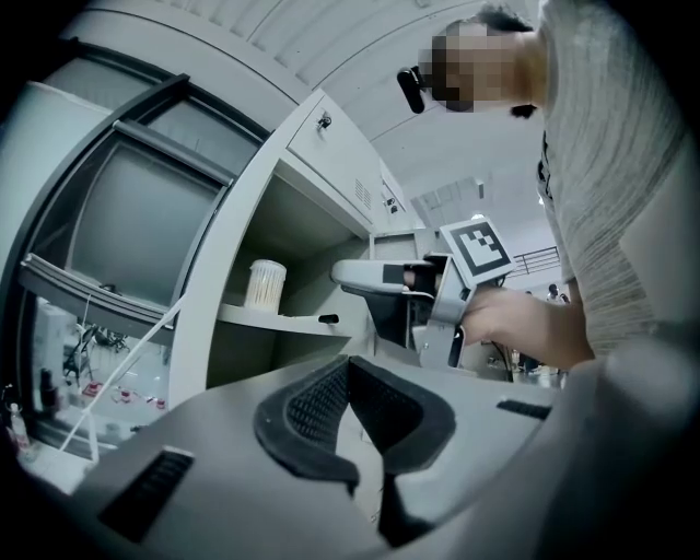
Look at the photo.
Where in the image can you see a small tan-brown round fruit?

Not in this picture

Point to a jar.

(265,284)

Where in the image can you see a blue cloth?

No blue cloth in this image

